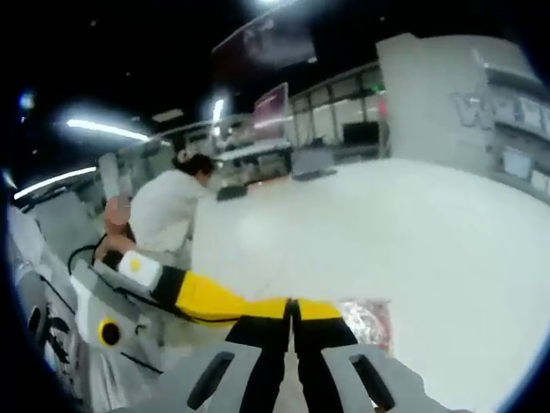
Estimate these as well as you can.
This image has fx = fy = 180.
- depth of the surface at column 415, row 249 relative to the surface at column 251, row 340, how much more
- ~13.7 cm.
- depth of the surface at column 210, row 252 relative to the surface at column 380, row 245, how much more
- ~3.5 cm.
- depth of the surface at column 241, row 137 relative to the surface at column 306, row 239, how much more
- ~396.2 cm.
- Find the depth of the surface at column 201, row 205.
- ~50.7 cm.
